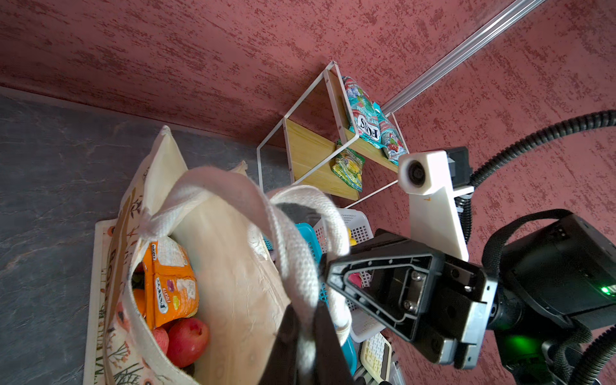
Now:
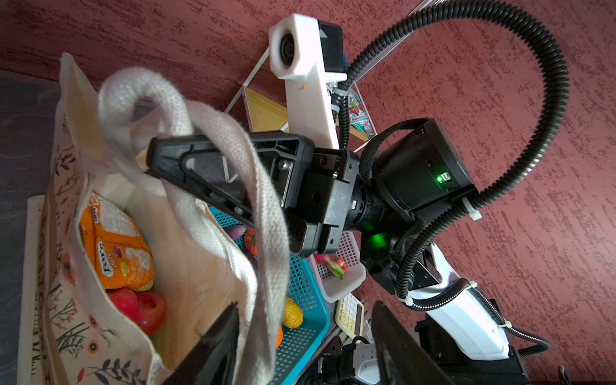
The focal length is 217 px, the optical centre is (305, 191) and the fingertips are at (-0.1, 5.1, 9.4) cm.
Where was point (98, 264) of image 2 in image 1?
[156, 301]
